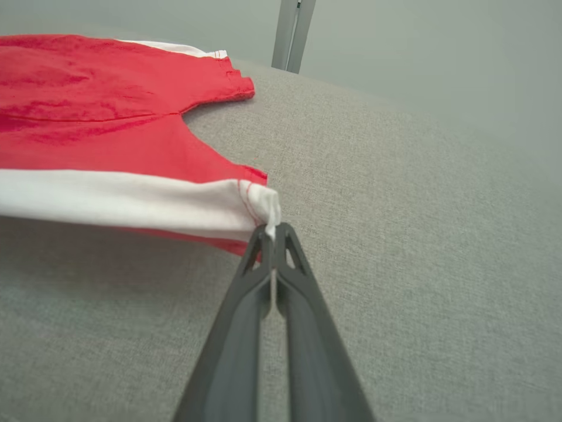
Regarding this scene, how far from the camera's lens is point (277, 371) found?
15.9 centimetres

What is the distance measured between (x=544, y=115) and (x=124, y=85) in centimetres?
87.5

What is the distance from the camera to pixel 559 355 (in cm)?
19.8

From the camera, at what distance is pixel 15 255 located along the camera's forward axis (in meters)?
0.166

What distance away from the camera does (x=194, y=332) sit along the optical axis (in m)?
0.162

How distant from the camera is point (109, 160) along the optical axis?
0.196 m

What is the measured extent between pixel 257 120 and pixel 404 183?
0.515 feet

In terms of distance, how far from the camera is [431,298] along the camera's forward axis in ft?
0.668

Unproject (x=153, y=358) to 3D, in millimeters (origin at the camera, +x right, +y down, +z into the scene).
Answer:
(-70, 80, 152)

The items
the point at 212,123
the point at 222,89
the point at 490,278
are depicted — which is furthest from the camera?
the point at 222,89

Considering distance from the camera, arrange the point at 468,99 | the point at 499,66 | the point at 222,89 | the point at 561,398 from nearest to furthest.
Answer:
the point at 561,398, the point at 222,89, the point at 499,66, the point at 468,99

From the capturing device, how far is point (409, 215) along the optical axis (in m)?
0.252

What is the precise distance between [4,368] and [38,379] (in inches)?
0.81

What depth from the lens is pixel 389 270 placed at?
210mm

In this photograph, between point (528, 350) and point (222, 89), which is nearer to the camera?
point (528, 350)

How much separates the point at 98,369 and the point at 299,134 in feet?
0.822

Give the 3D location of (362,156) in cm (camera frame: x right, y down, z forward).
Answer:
(8.1, -5.4, 29.5)

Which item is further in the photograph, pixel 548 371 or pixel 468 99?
pixel 468 99

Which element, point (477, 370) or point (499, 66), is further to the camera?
point (499, 66)

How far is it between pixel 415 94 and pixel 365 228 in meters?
0.630

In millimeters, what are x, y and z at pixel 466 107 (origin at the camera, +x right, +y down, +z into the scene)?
(445, -249, 714)

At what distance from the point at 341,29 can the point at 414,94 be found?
23.7cm

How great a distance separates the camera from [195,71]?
31.3 cm
